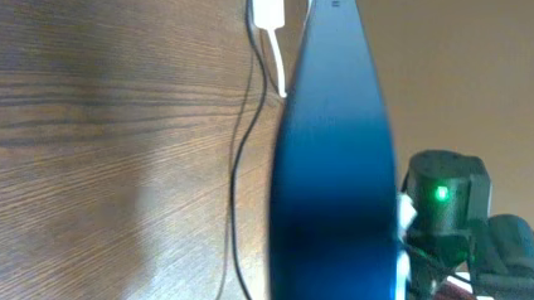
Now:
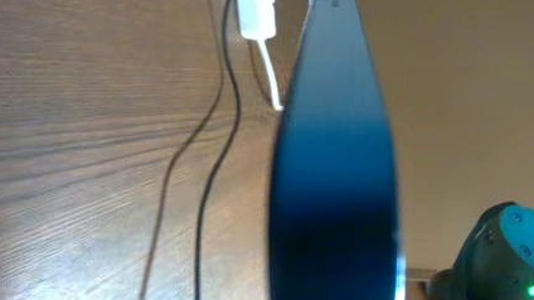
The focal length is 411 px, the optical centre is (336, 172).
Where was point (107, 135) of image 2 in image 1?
[154, 97]
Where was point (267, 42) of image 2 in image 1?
[277, 31]
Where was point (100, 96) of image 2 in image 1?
[149, 62]
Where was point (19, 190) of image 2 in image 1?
[92, 132]
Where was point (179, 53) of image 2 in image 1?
[207, 33]
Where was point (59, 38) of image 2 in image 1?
[122, 8]
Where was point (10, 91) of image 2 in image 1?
[88, 48]
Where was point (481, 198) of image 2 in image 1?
hidden
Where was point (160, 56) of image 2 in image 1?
[193, 33]
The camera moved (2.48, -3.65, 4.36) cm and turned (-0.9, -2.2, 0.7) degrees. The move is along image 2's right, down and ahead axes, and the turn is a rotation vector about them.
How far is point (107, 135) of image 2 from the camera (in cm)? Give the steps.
In image 1: (154, 97)
Lens distortion: small
With the camera's turn undone = (154, 97) rotated by (0.9, 2.2, -0.7) degrees = (171, 94)
Shift in x = 171 - 107 = 64 px
Pixels from centre = 171 - 336 = -165 px
Depth = (focal length * move right - pixels from centre * move ahead) / shift = (411 * 2.48 - (-165) * 4.36) / 64 = (1019.28 - (-719.4)) / 64 = 1738.68 / 64 = 27.2 cm
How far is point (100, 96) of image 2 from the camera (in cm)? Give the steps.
In image 1: (149, 62)
Lens distortion: small
With the camera's turn undone = (149, 62) rotated by (0.9, 2.2, -0.7) degrees = (166, 59)
Shift in x = 166 - 100 = 66 px
Pixels from centre = 166 - 336 = -170 px
Depth = (focal length * move right - pixels from centre * move ahead) / shift = (411 * 2.48 - (-170) * 4.36) / 66 = (1019.28 - (-741.2)) / 66 = 1760.48 / 66 = 26.7 cm
